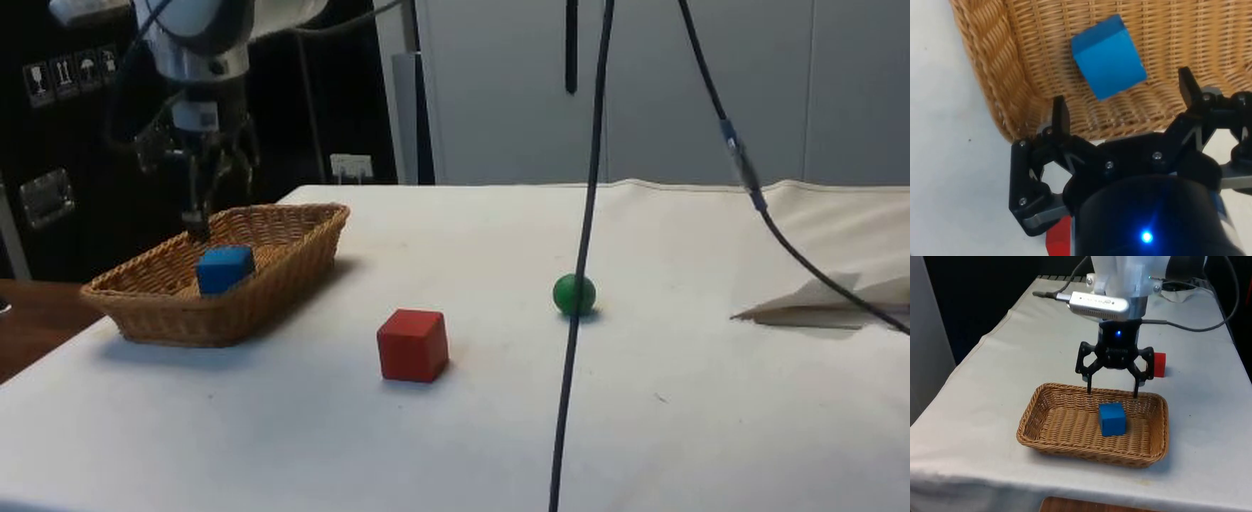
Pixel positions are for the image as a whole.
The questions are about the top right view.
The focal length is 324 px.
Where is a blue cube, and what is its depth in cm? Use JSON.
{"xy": [1108, 55], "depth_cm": 26.9}
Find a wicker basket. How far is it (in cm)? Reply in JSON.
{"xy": [984, 64], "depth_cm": 27.2}
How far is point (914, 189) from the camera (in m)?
0.42
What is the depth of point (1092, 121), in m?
0.32
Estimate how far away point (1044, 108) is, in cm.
34.3
